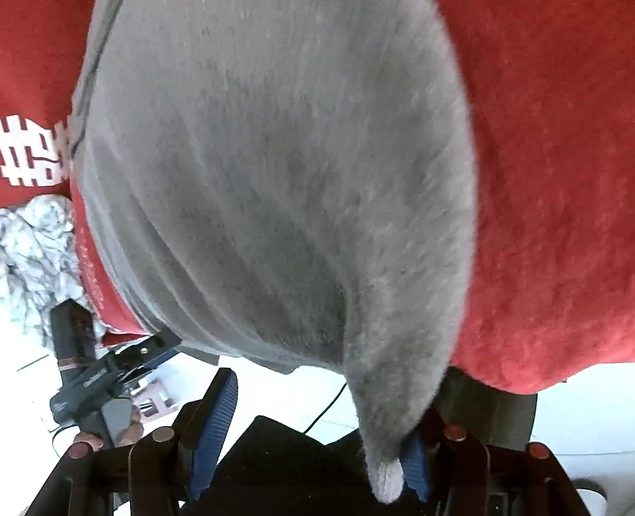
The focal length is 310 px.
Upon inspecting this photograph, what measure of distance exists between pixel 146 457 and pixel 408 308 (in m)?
0.079

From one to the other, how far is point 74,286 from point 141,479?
1.040 meters

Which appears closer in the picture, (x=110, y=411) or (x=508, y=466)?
(x=508, y=466)

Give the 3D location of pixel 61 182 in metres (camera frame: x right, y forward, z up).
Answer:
(-0.777, 0.669, 0.265)

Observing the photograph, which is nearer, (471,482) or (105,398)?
(471,482)

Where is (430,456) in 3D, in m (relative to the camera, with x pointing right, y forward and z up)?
(0.031, 0.064, -0.051)

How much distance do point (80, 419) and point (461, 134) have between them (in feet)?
1.004

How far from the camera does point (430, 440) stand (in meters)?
0.070

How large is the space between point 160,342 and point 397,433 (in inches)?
8.57

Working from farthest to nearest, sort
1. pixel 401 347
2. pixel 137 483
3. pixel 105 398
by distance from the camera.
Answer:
pixel 105 398 → pixel 401 347 → pixel 137 483

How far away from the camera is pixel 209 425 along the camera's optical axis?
0.076m

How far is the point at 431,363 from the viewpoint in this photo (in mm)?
77

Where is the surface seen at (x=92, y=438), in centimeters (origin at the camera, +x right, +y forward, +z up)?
(-19.2, 17.0, -14.5)

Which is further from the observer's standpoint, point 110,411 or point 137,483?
point 110,411

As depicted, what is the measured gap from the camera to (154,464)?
0.054 metres

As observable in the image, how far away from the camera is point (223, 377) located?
10.1 centimetres

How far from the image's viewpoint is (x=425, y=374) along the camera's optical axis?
77mm

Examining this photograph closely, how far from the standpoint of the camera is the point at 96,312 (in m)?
0.677

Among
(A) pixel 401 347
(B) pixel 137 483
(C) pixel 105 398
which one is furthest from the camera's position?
(C) pixel 105 398

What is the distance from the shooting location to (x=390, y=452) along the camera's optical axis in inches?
3.23

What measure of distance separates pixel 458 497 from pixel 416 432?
0.030 m

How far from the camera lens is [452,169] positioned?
63mm

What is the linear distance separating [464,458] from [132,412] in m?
0.281
